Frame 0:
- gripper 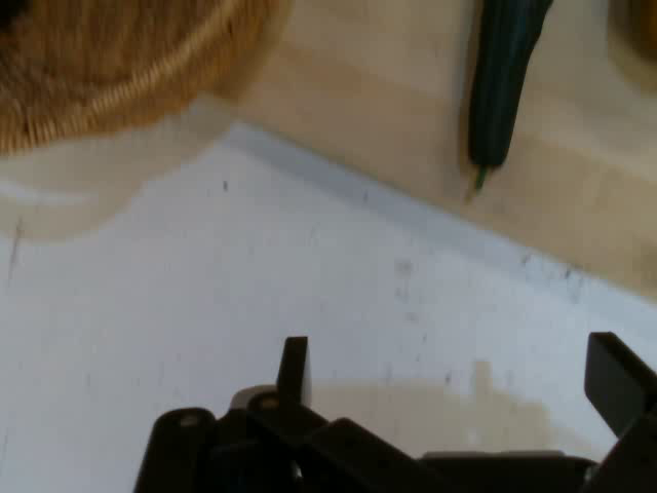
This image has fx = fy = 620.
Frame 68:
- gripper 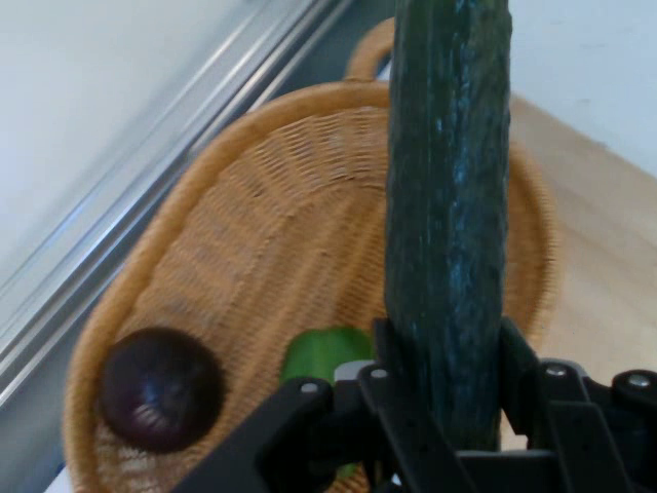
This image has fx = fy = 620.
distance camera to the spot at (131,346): 40 cm
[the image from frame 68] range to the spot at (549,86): 51 cm
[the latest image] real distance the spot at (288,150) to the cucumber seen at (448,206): 35 cm
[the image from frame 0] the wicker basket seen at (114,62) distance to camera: 36 cm
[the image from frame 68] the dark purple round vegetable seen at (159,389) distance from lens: 38 cm
